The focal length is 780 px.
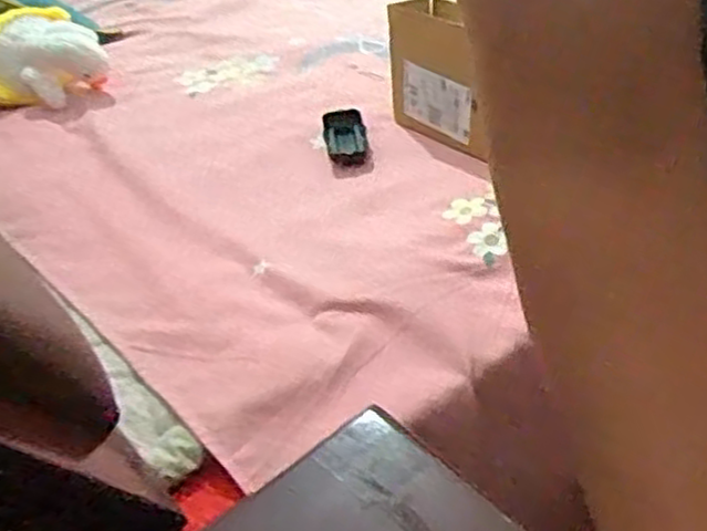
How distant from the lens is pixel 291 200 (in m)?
0.892

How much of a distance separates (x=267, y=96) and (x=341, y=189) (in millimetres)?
261

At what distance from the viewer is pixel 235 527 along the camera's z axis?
481mm

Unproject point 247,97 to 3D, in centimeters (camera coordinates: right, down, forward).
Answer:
(-13.9, -23.2, 110.5)

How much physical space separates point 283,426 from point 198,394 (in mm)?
76

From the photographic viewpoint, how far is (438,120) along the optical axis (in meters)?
0.928

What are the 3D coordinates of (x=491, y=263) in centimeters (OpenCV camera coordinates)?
(14.0, -0.2, 78.0)

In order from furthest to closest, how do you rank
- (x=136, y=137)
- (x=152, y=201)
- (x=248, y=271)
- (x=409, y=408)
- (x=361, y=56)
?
1. (x=361, y=56)
2. (x=136, y=137)
3. (x=152, y=201)
4. (x=248, y=271)
5. (x=409, y=408)

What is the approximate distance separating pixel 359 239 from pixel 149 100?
43.3 centimetres

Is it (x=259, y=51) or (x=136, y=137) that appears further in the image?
(x=259, y=51)

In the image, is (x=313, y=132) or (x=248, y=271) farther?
(x=313, y=132)

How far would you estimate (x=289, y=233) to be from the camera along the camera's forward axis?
839 mm

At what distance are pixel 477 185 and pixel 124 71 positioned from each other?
1.811 feet

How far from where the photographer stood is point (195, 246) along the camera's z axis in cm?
83.2

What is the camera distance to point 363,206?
0.876 meters

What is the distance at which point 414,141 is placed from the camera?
3.149ft

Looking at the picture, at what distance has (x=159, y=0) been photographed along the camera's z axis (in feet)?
4.550

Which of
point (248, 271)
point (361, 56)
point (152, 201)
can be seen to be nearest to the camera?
point (248, 271)

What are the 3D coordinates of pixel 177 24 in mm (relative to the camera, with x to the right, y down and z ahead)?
(-275, -392, 1317)

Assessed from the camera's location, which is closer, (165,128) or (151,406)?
(151,406)

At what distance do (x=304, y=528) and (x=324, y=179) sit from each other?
52.8cm

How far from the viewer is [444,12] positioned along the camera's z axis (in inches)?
38.92

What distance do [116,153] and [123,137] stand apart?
4.1 cm
